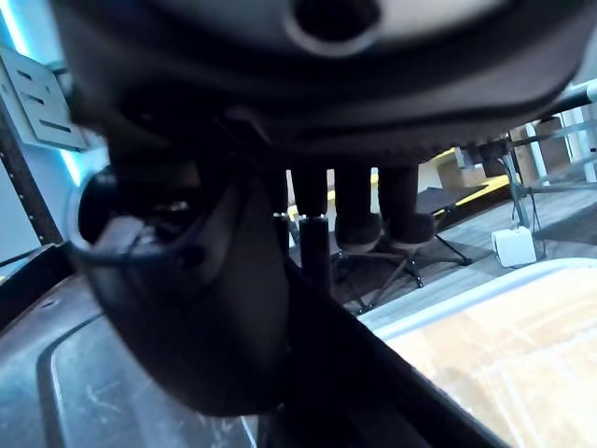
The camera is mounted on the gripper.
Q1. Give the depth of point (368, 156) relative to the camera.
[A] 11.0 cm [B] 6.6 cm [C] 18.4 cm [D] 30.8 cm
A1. [B]

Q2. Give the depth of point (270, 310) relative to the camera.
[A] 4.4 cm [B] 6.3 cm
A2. [B]

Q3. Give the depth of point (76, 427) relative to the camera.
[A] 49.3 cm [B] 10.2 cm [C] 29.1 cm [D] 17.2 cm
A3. [D]

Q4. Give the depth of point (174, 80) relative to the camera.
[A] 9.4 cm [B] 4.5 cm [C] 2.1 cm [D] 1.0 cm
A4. [B]

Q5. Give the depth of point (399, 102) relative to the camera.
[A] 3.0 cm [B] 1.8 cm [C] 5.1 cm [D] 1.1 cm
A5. [C]

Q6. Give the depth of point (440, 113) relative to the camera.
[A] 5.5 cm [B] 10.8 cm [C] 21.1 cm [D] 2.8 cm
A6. [A]

